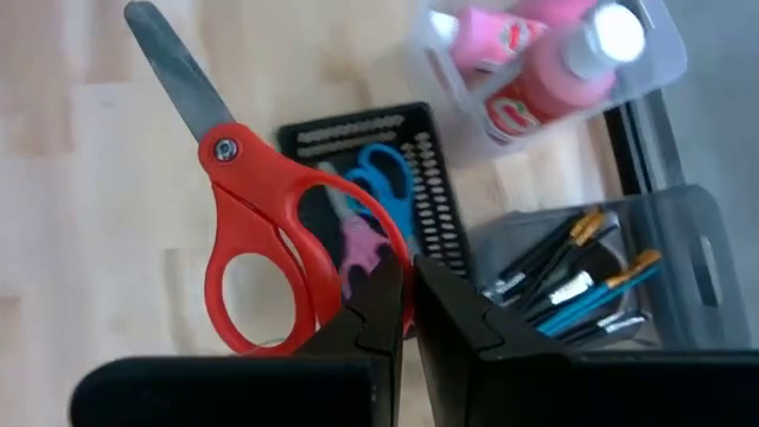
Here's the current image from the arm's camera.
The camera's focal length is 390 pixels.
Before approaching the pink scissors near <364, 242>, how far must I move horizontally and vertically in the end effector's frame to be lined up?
The gripper should go 2.1 cm to the left and 7.1 cm down.
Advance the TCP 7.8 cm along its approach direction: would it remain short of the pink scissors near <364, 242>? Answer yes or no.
Yes
